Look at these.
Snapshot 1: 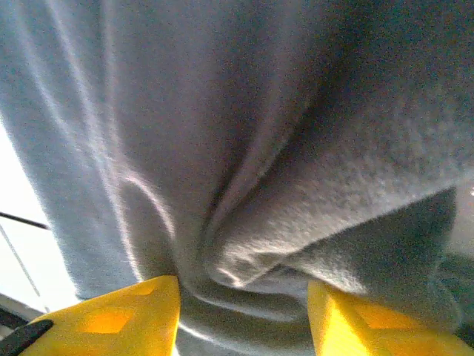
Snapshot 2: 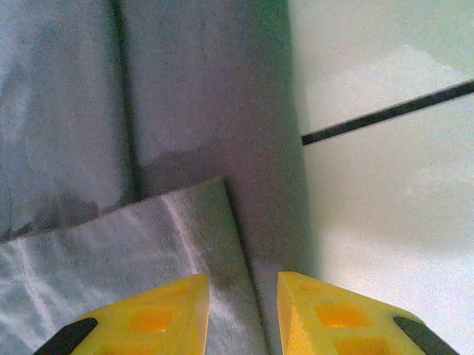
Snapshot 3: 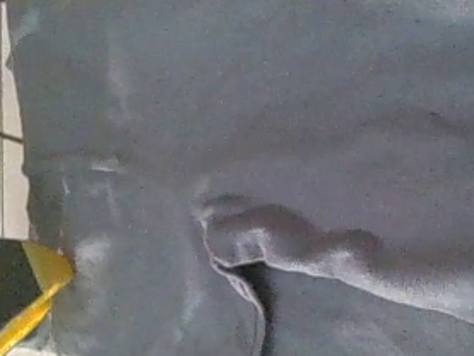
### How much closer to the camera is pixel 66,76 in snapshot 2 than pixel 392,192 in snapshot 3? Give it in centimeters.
7.2 cm

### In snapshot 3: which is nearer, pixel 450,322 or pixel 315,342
pixel 450,322

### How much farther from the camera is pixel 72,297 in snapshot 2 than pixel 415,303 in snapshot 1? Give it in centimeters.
10.2 cm

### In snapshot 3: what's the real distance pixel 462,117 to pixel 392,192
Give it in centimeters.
3.8 cm

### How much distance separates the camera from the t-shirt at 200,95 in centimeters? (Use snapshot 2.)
14.1 cm

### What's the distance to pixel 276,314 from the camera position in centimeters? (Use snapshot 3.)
29.7 cm

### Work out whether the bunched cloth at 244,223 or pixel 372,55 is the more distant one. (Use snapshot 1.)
the bunched cloth at 244,223

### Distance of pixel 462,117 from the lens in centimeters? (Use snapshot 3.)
21.6 cm

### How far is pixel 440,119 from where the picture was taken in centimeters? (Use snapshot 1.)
6.0 cm

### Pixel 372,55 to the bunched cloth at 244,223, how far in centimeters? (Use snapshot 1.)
5.2 cm

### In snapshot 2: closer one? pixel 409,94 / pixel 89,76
pixel 409,94

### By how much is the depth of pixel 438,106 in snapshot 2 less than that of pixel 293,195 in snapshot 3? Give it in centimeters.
18.9 cm

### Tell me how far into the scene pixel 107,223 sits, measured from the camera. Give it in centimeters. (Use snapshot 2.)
15.2 cm

